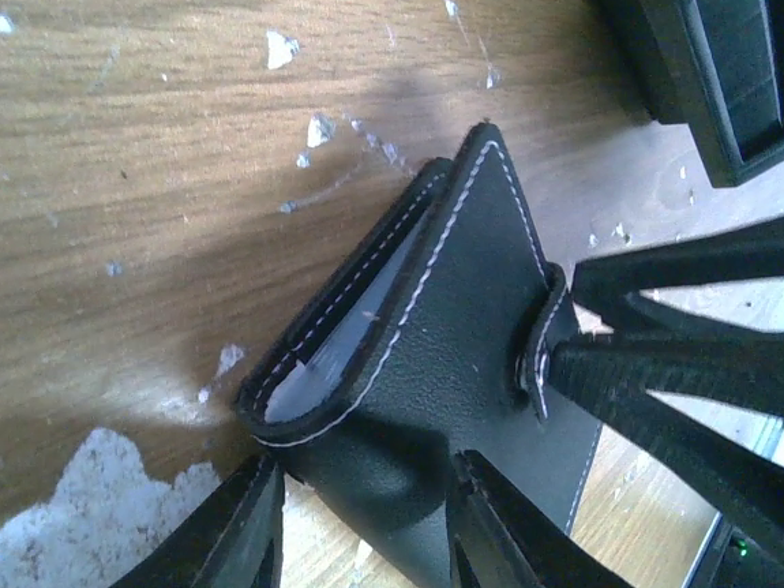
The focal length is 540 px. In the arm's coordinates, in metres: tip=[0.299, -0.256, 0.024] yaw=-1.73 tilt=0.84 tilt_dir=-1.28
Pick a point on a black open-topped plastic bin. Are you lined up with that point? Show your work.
Black open-topped plastic bin: pixel (706, 29)
Spot straight below the gripper: (364, 485)
Offset right in the image: about 0.106 m
Offset up in the image: about 0.097 m
Image right, in the arm's axes = (cos(yaw), sin(yaw)) = (cos(-1.73), sin(-1.73)) = (-0.159, -0.987)
Image up, in the arm's axes = (-sin(yaw), cos(yaw)) = (0.987, -0.159)
Move = offset right * image right + offset up * image up = 0.106 * (-0.159, -0.987) + 0.097 * (0.987, -0.159) = (0.079, -0.120) m
New position = tip + move = (0.299, -0.256) + (0.079, -0.120) = (0.378, -0.376) m
Length of the move = sqrt(0.079^2 + (-0.120)^2) = 0.144 m
Lined up (within 0.02 m)? 0.144 >= 0.02, so no
